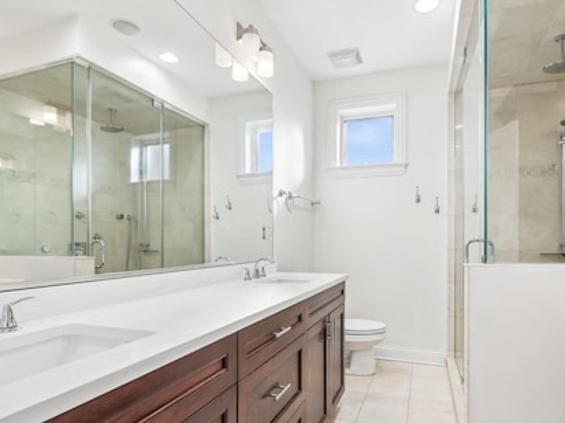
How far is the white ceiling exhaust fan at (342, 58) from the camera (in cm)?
303.1
